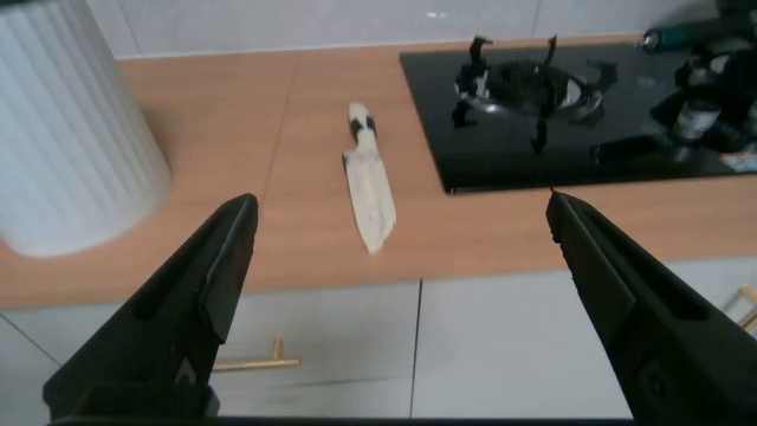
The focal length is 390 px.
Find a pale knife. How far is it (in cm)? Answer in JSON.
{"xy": [368, 182], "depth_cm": 42.9}
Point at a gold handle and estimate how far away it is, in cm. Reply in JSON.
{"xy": [246, 365], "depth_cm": 43.6}
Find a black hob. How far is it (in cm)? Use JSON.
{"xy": [568, 130], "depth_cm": 51.3}
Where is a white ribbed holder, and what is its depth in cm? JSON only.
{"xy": [65, 130], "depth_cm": 32.9}
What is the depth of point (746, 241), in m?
0.37
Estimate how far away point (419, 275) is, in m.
0.36
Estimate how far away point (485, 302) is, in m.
0.41
